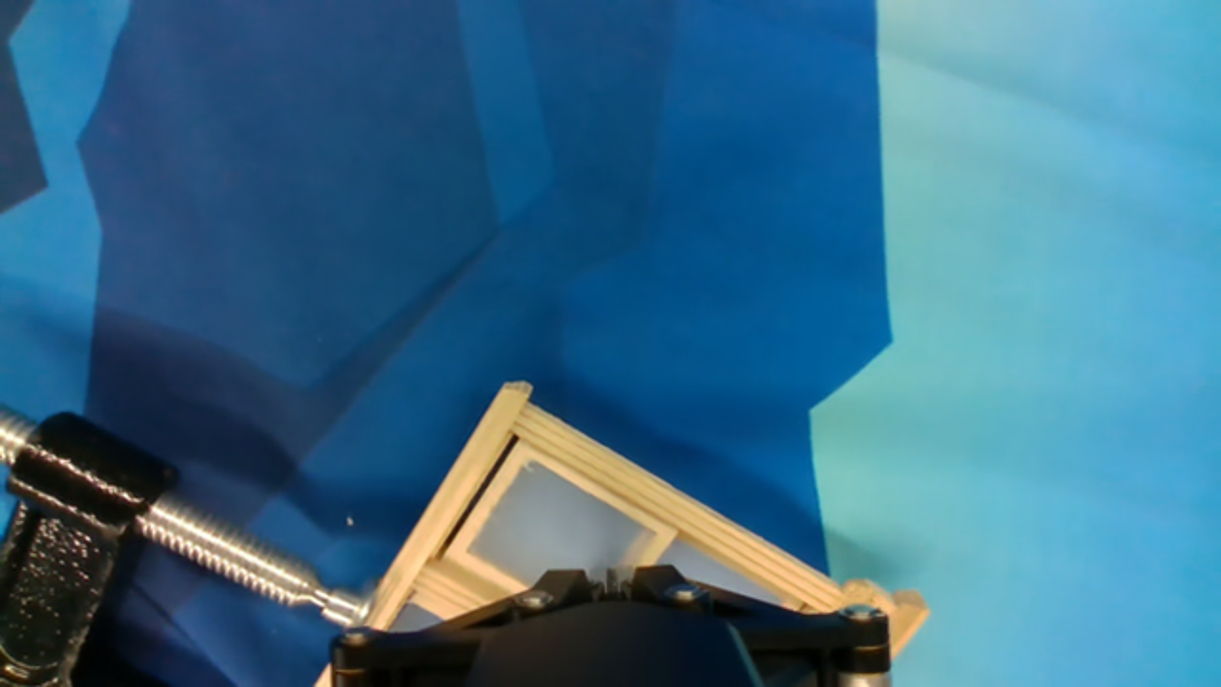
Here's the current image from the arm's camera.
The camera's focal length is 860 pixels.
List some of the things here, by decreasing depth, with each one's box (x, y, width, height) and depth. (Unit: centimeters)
- wooden window frame: [366, 382, 563, 273], 27.6 cm
- black metal clamp: [0, 414, 177, 273], 25.1 cm

